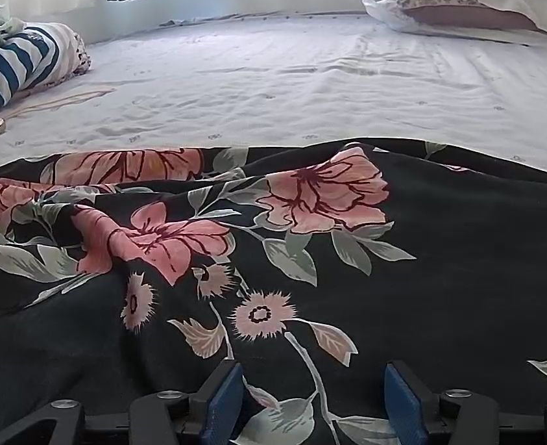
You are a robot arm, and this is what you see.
Q: what's the real distance the surface at <410, 403> to the surface at <129, 54>
Answer in cm.
A: 117.9 centimetres
Q: How far is the surface at <129, 54> from where the picture was taken, in cm?
A: 111.9 centimetres
Q: What depth does the camera see the surface at <410, 403> at, in cm?
A: 10.4 centimetres
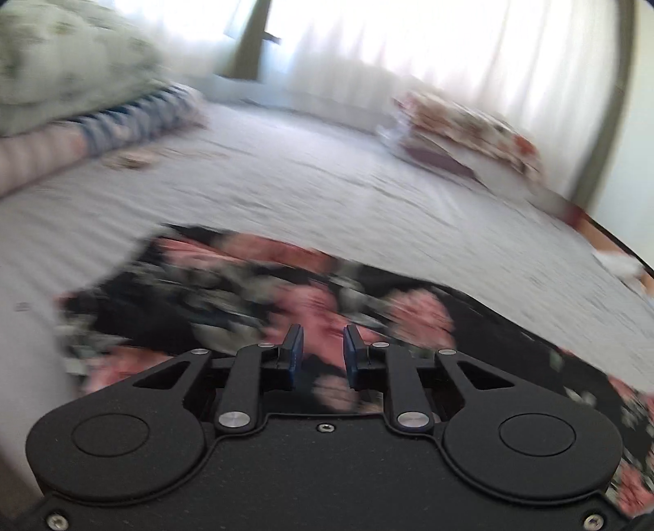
Q: what's the real distance the surface at <488, 82> to the surface at <566, 290>
Answer in cm.
A: 134.4 centimetres
Q: How far is the surface at <156, 50> from where the picture was taken, in cm?
A: 47.3 centimetres
Q: What depth does the camera see the surface at <379, 419> at, in cm?
A: 6.2 centimetres
